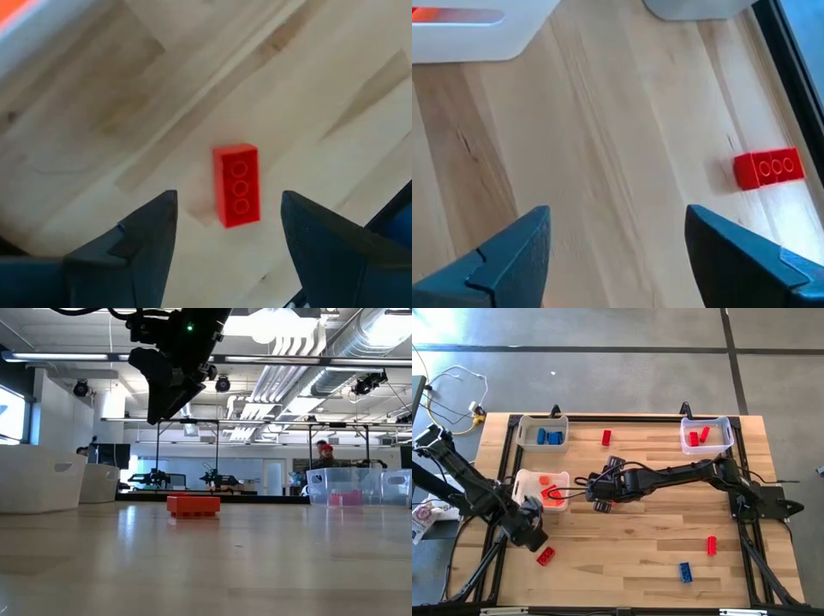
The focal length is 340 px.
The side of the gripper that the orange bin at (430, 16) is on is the left.
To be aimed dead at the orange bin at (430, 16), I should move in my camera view up.
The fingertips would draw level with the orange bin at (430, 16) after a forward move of 0.10 metres.
